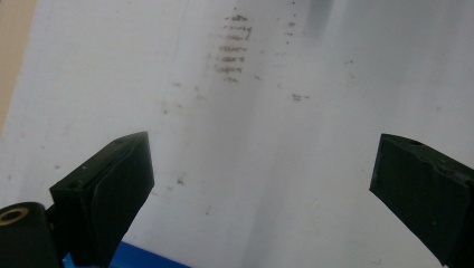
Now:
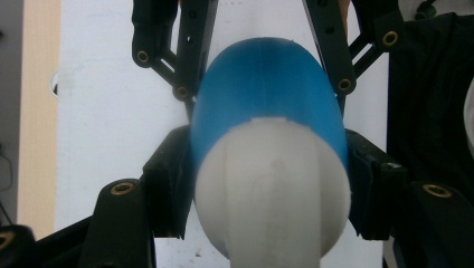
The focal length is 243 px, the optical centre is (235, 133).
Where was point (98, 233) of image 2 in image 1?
on the gripper
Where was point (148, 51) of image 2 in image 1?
moved
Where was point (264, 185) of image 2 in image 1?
out of view
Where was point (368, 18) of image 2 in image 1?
moved
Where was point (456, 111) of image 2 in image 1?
out of view
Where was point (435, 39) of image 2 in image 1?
out of view
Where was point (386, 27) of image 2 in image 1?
moved
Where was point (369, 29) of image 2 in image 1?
moved
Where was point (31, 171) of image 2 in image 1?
[0, 43]
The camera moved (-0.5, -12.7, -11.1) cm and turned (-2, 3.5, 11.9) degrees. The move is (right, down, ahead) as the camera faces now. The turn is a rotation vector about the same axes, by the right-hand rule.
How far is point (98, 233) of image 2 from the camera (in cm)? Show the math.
Match in image 1: it moves with the camera, so can't triangulate
Depth by eye ~ 5.4 cm
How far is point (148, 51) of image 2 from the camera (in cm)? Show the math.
Match in image 1: it moved, so can't triangulate
Depth by eye ~ 9.9 cm
